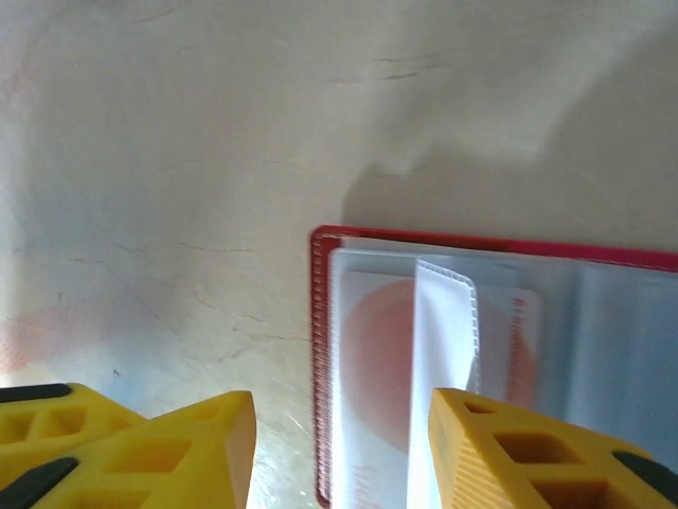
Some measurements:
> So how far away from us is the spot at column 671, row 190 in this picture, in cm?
9 cm
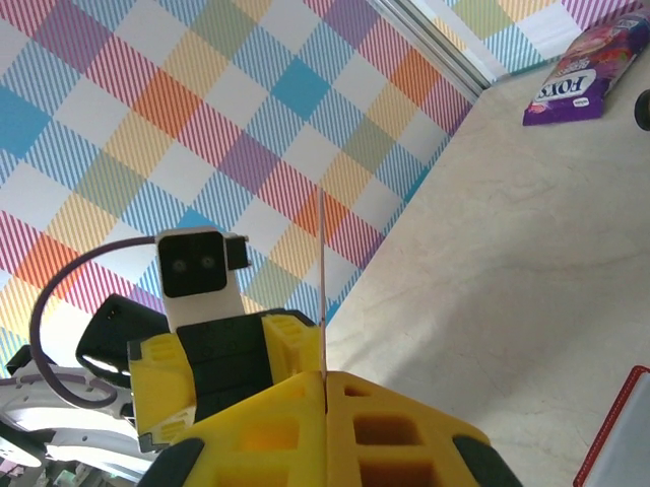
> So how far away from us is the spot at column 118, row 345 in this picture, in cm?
30 cm
